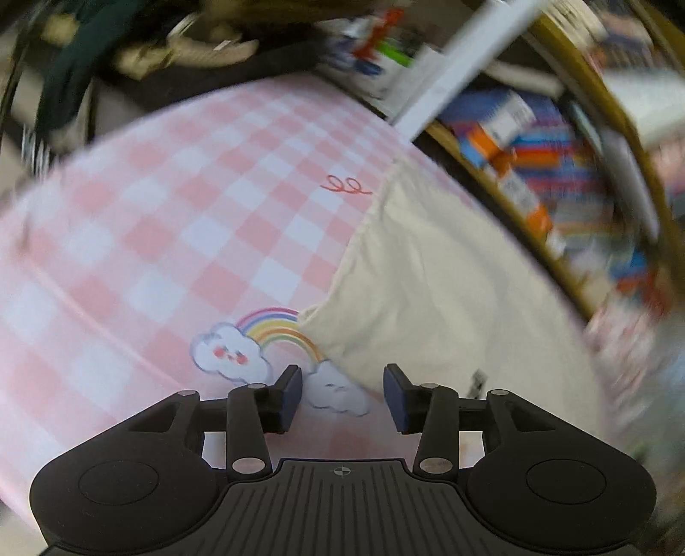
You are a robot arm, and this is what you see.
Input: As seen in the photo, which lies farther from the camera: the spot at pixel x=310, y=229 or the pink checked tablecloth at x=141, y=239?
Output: The spot at pixel x=310, y=229 is the more distant one.
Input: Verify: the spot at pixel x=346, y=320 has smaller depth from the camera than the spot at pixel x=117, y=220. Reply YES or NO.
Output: NO.
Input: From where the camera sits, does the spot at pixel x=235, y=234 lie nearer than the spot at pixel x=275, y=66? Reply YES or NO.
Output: YES.
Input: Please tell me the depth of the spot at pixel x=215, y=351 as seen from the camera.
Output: I'd estimate 6in.
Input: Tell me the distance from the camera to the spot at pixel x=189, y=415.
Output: Depth: 3in.
